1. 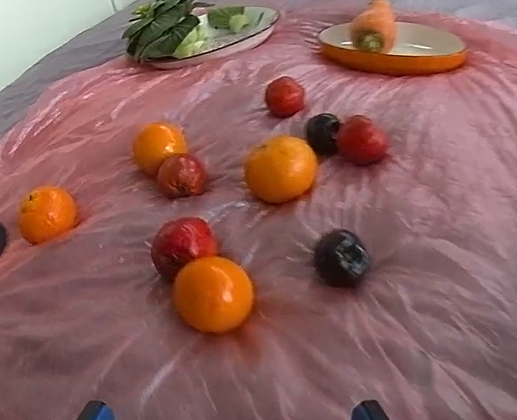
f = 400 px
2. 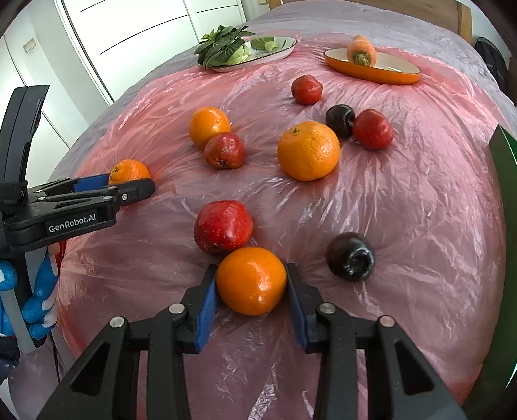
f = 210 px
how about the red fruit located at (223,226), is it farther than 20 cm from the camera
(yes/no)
no
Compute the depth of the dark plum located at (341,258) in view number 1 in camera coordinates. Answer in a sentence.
Its depth is about 18.2 cm.
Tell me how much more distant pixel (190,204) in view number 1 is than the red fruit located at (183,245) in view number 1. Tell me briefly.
About 5.0 cm.
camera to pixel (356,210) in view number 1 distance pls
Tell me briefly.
Approximately 22.1 cm.
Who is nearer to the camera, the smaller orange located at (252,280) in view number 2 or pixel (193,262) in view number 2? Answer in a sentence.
I'd say the smaller orange located at (252,280) in view number 2.
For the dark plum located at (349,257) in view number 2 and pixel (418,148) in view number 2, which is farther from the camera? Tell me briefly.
Pixel (418,148) in view number 2, by depth.
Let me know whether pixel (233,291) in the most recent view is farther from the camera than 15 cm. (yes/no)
no
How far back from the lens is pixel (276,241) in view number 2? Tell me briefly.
About 11.4 cm.
